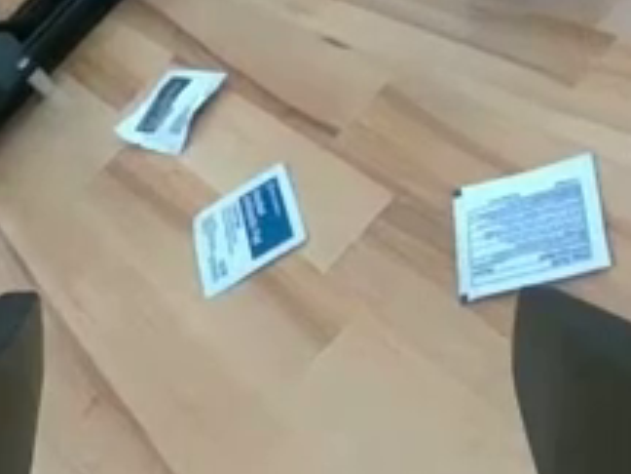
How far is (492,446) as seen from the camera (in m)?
0.296

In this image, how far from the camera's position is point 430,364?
32.4cm

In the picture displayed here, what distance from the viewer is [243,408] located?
35.4 cm

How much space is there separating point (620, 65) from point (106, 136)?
0.909 ft

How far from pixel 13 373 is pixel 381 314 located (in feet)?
0.868

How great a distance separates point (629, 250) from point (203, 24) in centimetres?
29.8

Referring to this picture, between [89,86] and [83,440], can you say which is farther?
[89,86]

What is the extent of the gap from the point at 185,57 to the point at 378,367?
253 mm

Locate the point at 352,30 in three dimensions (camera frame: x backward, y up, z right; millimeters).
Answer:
(-452, 99, 16)

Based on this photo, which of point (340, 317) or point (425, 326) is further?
point (340, 317)

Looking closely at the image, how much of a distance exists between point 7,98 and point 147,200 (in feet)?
0.555

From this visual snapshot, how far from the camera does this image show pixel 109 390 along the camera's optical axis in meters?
0.396

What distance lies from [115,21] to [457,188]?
0.311 meters

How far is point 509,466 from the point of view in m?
0.290

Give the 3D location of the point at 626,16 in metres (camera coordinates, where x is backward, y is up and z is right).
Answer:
(-0.367, 0.084, 0.115)

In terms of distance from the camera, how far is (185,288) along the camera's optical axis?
0.409 metres

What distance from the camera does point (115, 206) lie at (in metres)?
0.471

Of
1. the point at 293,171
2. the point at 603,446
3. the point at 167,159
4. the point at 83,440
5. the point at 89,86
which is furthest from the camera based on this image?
the point at 89,86

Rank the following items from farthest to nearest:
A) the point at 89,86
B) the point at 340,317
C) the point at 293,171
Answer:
the point at 89,86
the point at 293,171
the point at 340,317

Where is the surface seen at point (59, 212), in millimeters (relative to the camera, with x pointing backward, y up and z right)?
(-495, 13, -138)

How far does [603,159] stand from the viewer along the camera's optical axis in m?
0.336

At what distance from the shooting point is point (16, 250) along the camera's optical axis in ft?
1.630

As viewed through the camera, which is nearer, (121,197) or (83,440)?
(83,440)
